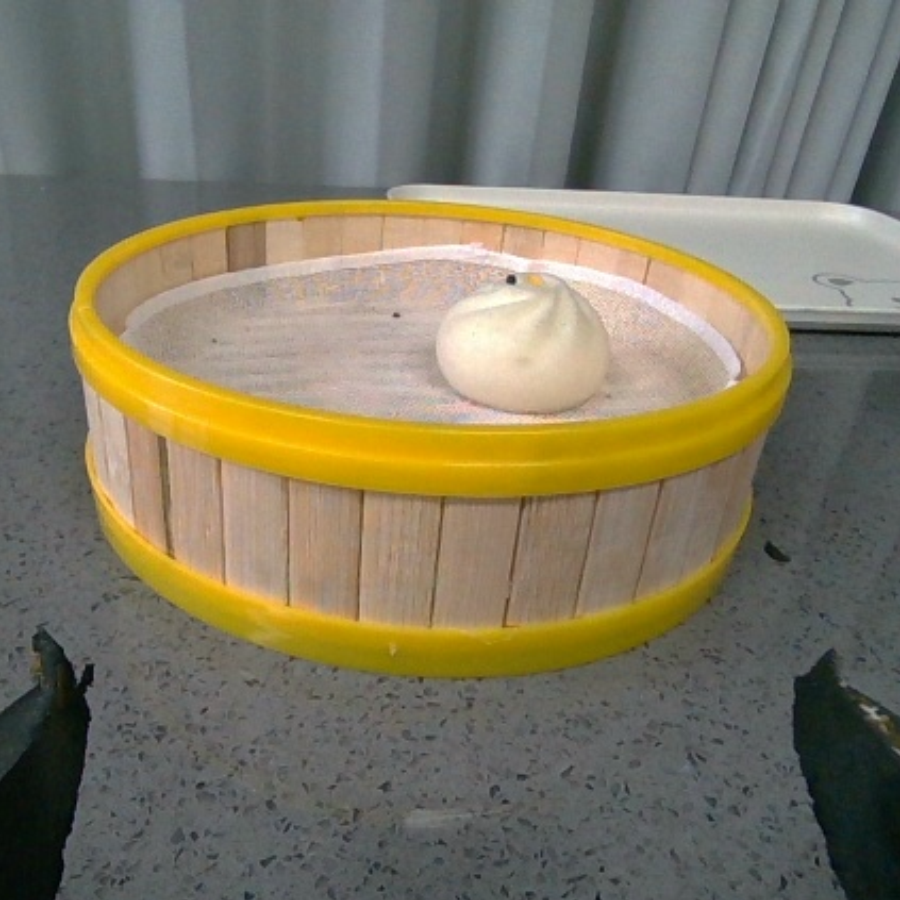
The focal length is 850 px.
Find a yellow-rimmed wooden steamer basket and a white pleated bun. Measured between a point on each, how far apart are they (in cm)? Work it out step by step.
Yellow-rimmed wooden steamer basket: pixel (422, 543), depth: about 18.9 cm
White pleated bun: pixel (524, 347), depth: about 26.7 cm
Gap across the image: about 7.1 cm
Depth gap = 26.7 - 18.9 = 7.8 cm
Total distance = sqrt(gap across the image^2 + depth gap^2) = sqrt(7.1^2 + 7.8^2) = 10.5 cm
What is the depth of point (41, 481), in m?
0.279
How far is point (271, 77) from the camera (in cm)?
69.7
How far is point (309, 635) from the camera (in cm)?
20.8
